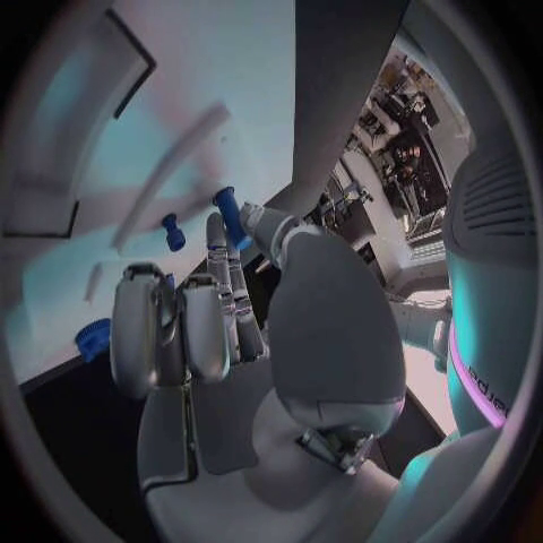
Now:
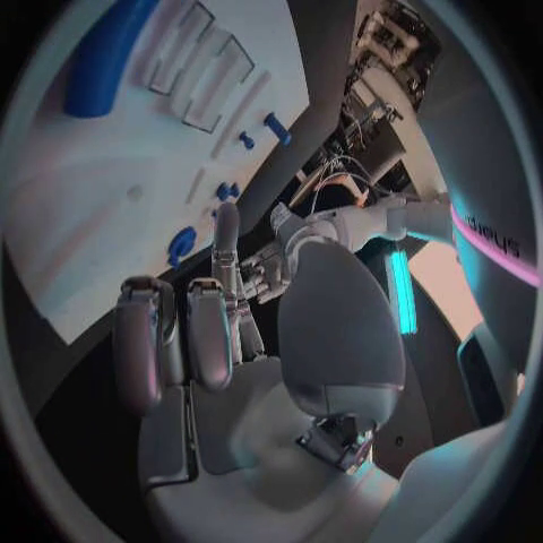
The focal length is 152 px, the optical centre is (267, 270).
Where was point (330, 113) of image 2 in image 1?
[312, 194]
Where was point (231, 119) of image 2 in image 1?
[136, 191]
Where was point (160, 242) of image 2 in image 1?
[60, 336]
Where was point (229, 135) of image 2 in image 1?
[139, 216]
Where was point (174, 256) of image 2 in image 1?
[86, 347]
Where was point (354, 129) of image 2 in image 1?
[329, 208]
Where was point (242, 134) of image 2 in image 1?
[168, 217]
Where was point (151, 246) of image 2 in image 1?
[48, 339]
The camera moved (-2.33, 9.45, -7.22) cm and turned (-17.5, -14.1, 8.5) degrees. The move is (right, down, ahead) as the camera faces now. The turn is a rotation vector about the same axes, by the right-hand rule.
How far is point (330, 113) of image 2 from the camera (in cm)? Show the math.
Same point in image 1: (312, 194)
Lens distortion: too large to triangulate
Depth ≈ 33.9 cm
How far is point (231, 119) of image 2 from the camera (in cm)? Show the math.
Same point in image 1: (136, 191)
Lens distortion: too large to triangulate
Depth ≈ 14.0 cm
